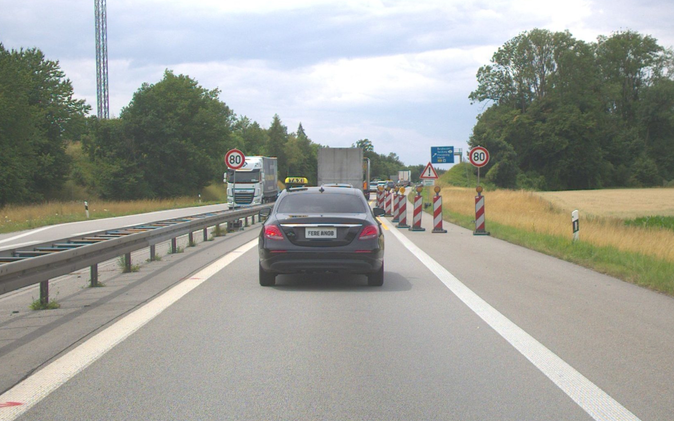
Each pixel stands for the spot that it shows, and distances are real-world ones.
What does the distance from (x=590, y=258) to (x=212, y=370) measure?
654 inches

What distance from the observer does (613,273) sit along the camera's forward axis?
76.1 feet

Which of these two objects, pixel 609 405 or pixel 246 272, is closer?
pixel 609 405

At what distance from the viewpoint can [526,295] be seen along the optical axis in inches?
737

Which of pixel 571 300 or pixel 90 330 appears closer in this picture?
pixel 90 330

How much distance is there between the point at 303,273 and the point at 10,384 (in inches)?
352

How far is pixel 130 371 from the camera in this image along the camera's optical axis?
11054 mm

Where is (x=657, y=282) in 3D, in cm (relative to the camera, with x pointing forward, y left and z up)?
(2086, -476, -106)

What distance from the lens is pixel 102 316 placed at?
15695 millimetres

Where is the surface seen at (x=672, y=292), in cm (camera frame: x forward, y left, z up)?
(1925, -461, -112)

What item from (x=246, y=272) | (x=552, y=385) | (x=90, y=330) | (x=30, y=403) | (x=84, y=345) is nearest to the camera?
(x=30, y=403)

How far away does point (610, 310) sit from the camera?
16501 mm

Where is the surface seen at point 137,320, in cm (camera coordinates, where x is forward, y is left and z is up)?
(1514, 216, -118)

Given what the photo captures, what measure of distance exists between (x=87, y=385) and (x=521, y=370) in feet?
11.5

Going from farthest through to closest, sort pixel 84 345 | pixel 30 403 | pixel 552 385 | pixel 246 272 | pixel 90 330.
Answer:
pixel 246 272 > pixel 90 330 > pixel 84 345 > pixel 552 385 > pixel 30 403

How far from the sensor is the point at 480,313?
640 inches

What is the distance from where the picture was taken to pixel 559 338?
533 inches

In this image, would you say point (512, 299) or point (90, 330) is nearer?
point (90, 330)

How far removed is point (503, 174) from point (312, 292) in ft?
109

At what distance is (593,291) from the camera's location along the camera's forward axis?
19.5 meters

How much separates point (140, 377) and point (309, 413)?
2.00m

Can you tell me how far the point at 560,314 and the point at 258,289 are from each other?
4957 mm

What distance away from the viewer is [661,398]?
979 centimetres
